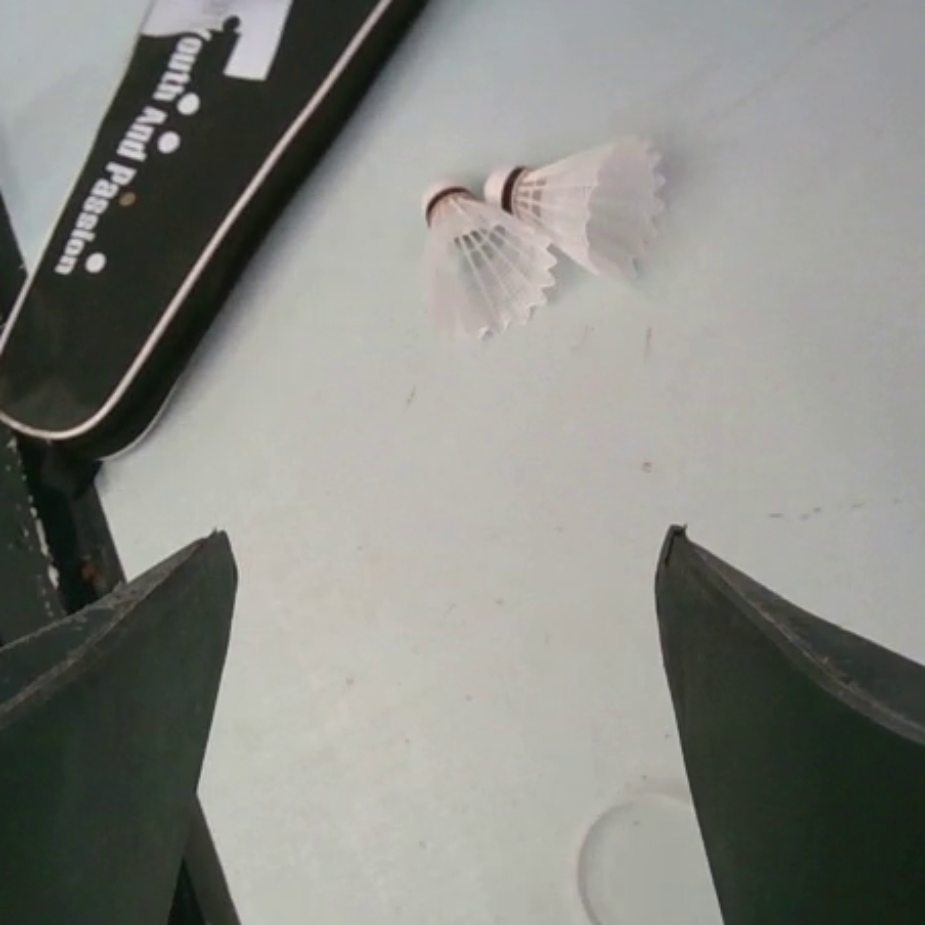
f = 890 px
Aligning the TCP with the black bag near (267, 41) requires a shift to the left.
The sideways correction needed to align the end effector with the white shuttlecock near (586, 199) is 2.3 inches to the right.
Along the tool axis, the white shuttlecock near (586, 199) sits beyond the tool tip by 9.3 inches.
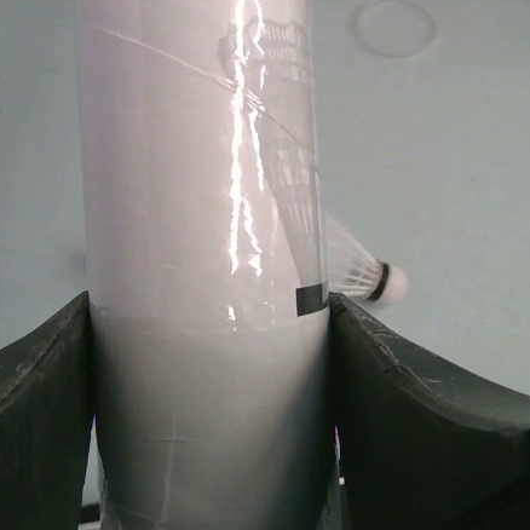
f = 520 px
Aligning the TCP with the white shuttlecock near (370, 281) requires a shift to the right.
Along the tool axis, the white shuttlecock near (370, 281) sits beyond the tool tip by 4.1 inches.
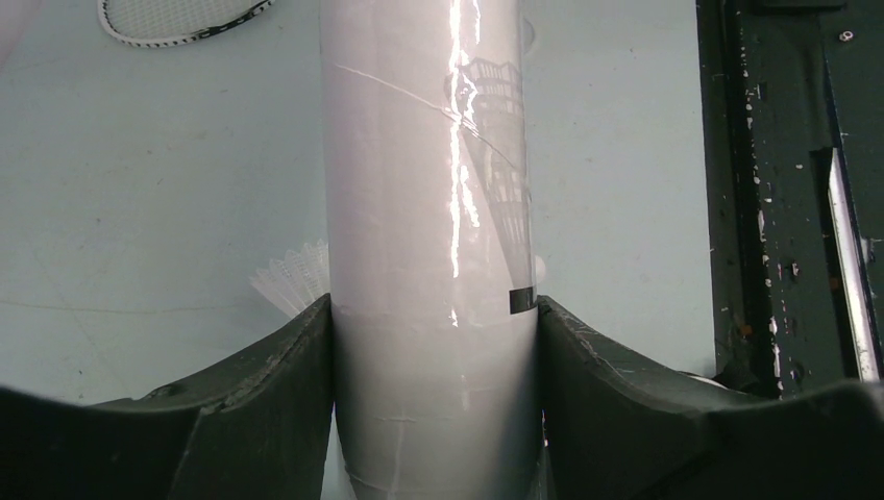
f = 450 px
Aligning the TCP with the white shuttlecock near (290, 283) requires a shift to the left.
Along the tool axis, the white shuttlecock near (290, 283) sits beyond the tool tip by 3.7 inches.
